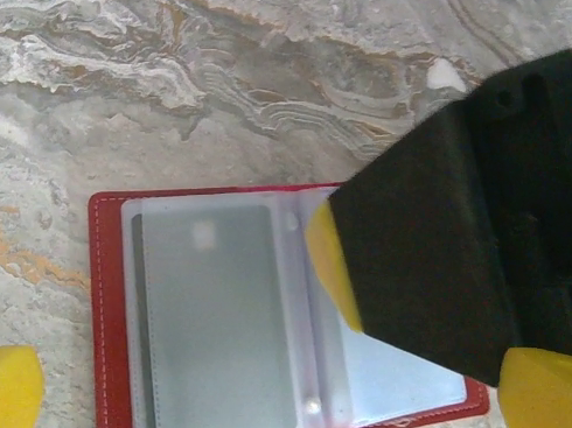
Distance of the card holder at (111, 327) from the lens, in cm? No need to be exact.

Estimated at 17 cm.

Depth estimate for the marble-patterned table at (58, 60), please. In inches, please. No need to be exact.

Approximately 7 in.

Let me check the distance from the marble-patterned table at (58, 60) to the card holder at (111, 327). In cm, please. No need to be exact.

It comes to 11 cm.

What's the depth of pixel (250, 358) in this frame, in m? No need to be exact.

Looks like 0.18 m.

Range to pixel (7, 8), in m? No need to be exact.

Pixel (7, 8) sits about 0.18 m away.

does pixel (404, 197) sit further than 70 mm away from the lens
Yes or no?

yes

